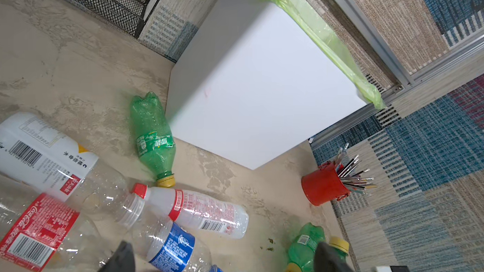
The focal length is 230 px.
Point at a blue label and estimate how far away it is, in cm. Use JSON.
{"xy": [170, 260], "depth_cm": 31.1}
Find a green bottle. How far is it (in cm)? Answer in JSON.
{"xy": [154, 140], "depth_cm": 39.1}
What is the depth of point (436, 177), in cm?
65.4
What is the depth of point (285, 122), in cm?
46.1
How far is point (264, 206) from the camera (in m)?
0.56
